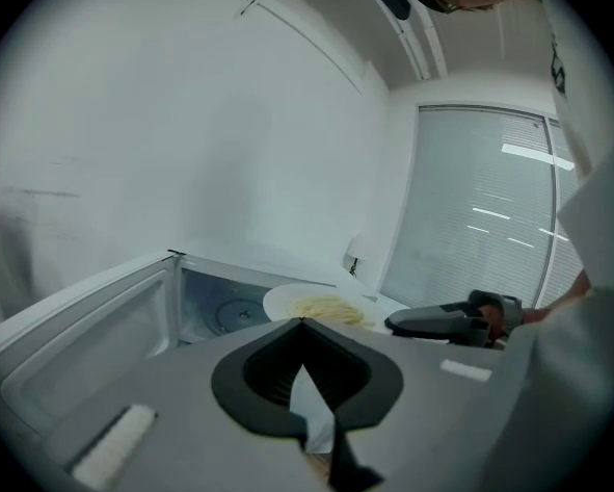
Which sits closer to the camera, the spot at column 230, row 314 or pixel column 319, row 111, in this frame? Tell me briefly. The nearer one is the spot at column 230, row 314.
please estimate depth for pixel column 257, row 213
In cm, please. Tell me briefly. 64.4 centimeters from the camera.
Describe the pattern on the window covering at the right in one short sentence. The blinds have fine, narrow horizontal lines.
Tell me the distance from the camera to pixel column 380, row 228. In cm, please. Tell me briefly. That's 113.8 centimeters.
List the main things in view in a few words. Open white appliance, plate of yellow food, black grippers, lamp, window blinds
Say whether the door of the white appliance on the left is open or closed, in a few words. It is open.
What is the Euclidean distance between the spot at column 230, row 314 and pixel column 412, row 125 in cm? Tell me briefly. It's about 168.8 centimeters.
